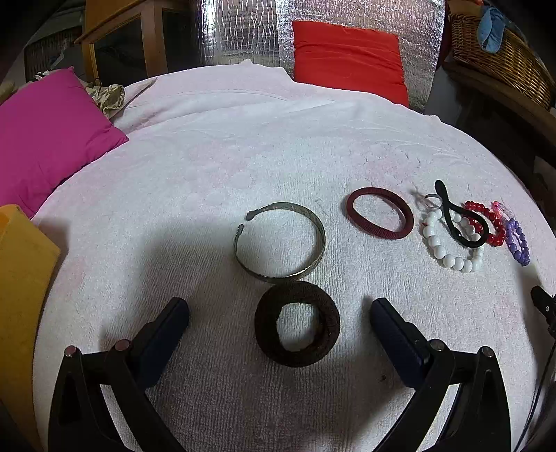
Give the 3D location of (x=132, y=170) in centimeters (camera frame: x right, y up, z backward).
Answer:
(-17.3, 8.1, -20.2)

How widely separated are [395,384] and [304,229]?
0.111 meters

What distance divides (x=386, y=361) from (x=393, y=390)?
1.7 cm

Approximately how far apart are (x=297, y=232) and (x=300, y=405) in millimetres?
104

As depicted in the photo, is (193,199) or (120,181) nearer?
(193,199)

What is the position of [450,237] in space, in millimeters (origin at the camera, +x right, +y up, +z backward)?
(141, 2, -133)

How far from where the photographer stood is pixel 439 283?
0.361 ft

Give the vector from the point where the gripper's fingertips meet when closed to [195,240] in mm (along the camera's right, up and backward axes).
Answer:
(-55, 34, -7)

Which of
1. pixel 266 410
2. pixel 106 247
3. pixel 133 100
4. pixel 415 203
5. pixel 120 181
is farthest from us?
pixel 133 100

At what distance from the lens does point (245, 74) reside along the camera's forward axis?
37.1 cm

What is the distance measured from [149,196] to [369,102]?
0.478 metres

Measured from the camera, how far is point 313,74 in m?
0.506

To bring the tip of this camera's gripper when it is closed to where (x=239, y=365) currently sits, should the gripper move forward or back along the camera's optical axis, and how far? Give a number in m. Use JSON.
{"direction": "back", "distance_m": 0.041}

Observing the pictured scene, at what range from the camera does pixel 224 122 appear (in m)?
0.284

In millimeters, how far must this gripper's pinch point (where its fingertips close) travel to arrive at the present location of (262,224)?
48

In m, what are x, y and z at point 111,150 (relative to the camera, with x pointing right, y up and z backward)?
(-0.308, 0.165, -0.281)

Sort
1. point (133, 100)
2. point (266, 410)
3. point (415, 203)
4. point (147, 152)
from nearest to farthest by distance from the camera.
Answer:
1. point (266, 410)
2. point (415, 203)
3. point (147, 152)
4. point (133, 100)

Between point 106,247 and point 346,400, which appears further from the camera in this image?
point 106,247

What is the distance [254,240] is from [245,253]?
0.012 metres

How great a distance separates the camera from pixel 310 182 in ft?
0.570

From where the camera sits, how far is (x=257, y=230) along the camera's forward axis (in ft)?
0.469

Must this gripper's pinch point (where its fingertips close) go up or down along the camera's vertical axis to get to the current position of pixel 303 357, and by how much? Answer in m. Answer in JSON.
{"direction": "down", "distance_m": 0.020}

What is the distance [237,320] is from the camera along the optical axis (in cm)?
10.5

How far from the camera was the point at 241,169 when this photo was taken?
187mm

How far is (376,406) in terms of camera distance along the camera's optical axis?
7.1 cm

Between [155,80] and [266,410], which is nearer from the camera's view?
[266,410]

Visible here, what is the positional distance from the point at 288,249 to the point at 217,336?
67mm
